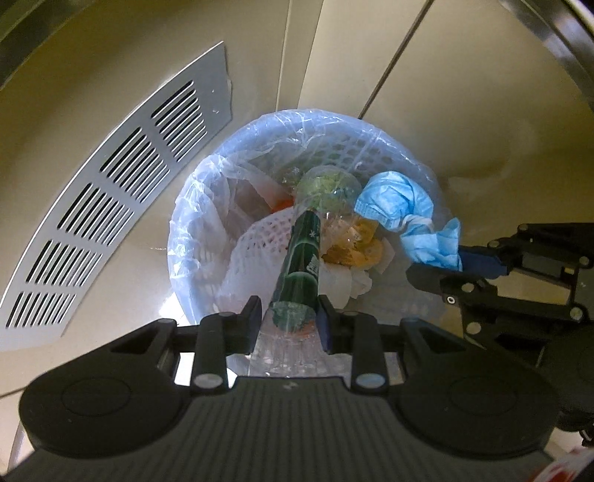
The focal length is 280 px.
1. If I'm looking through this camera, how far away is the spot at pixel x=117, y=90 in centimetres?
roughly 8.7 centimeters
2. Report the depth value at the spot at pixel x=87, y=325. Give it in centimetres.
roughly 19.0 centimeters
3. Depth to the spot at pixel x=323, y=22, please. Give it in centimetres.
roughly 17.0 centimeters
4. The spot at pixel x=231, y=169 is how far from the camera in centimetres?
roughly 21.4 centimeters
